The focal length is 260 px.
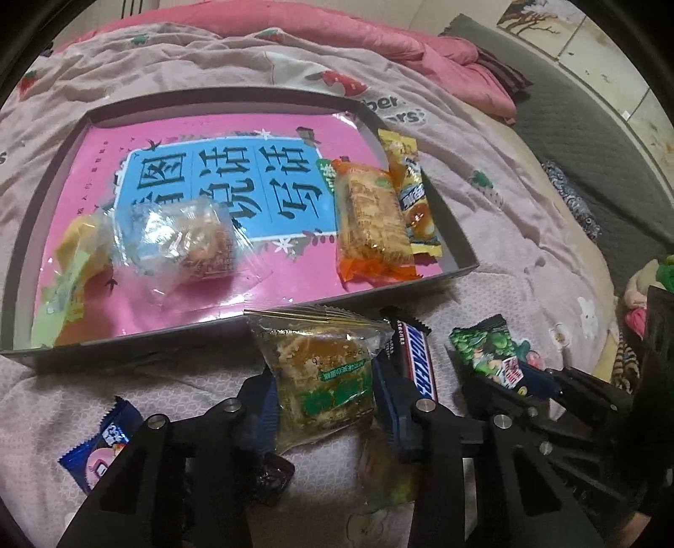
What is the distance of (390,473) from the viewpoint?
0.309ft

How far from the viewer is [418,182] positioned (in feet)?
0.566

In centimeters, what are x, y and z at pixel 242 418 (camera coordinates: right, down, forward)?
(-2.8, 4.1, 7.2)

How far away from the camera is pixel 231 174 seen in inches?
6.46

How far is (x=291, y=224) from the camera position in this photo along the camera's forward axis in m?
0.161

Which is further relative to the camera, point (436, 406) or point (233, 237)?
point (233, 237)

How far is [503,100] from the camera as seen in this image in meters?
0.808

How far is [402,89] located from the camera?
357 mm

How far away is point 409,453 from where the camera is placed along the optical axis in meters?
0.063

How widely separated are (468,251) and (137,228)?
0.205 meters

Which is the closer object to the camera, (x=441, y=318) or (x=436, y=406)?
(x=436, y=406)

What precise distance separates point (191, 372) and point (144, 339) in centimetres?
3.5

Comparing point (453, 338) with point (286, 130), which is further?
point (286, 130)

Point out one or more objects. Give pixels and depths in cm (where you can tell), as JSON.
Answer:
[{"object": "clear cake packet", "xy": [322, 375]}, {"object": "yellowish packet", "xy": [386, 472], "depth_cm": 9.5}, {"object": "dark wrapped sweet", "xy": [274, 476], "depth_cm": 8.3}]

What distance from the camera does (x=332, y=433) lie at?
4.57 inches

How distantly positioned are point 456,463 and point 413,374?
0.235 feet

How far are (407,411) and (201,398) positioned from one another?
0.299 feet

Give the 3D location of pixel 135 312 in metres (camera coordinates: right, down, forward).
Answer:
(-0.100, 0.012, 0.105)
